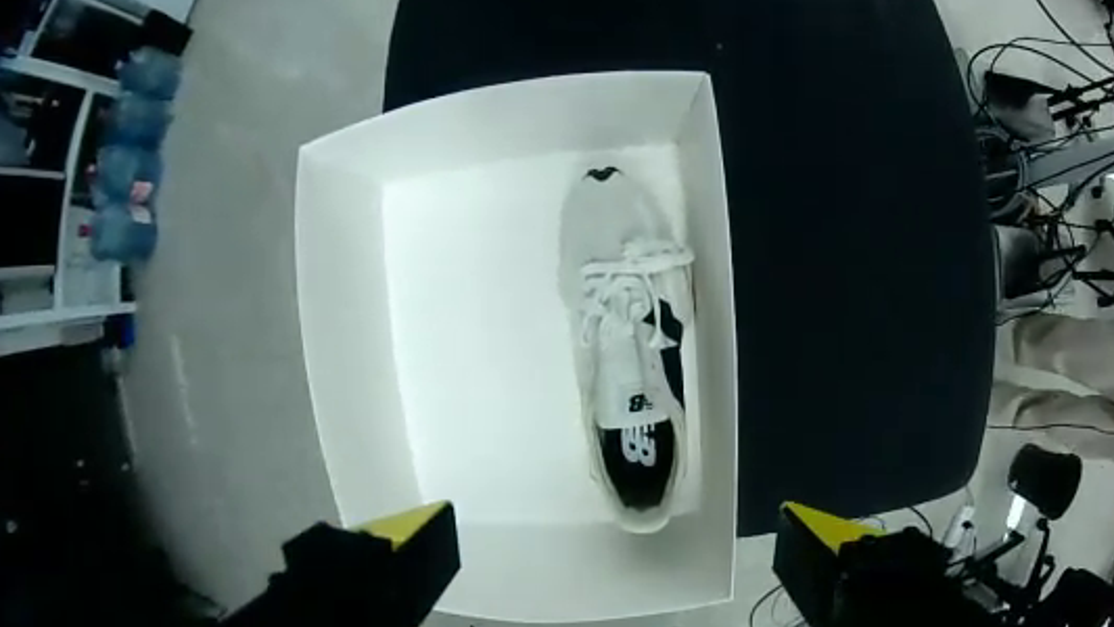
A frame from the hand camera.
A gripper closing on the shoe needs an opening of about 0.082 meters.
